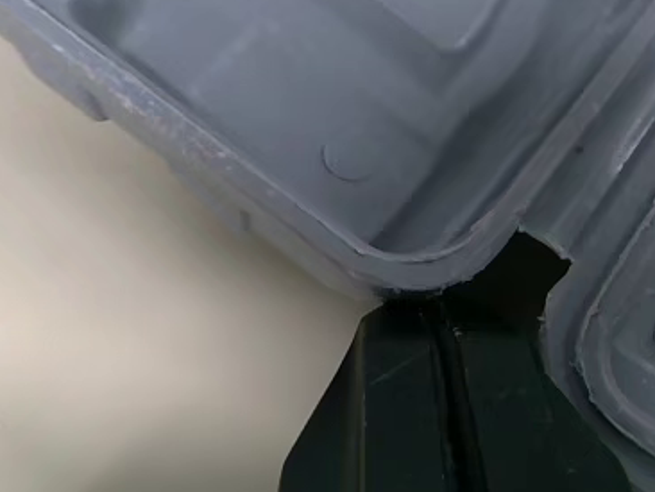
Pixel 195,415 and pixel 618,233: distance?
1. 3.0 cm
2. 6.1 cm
2. 6.1 cm
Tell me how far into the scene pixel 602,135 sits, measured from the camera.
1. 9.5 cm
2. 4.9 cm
1. 9.5 cm
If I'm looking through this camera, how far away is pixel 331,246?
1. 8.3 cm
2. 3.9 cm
1. 8.3 cm
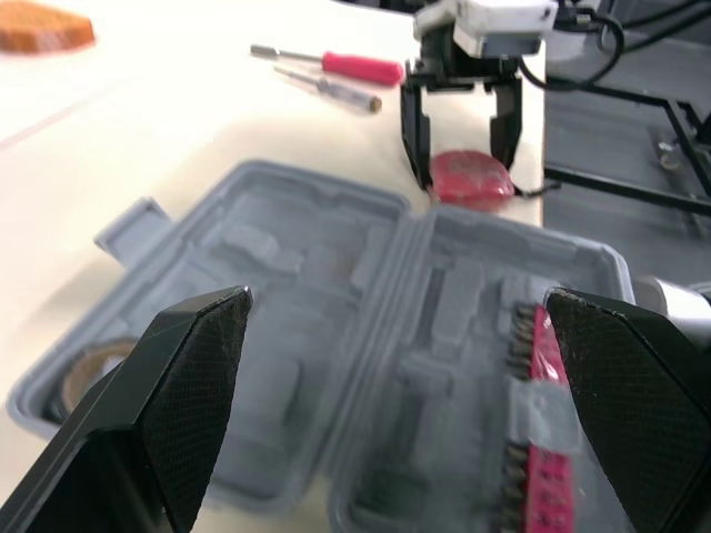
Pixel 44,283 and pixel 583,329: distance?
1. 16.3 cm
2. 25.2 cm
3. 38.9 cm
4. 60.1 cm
2. 25.2 cm
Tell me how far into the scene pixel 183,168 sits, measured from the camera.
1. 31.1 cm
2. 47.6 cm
1. 31.1 cm
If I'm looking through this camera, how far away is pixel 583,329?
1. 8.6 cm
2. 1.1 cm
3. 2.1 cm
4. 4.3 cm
1. 8.6 cm
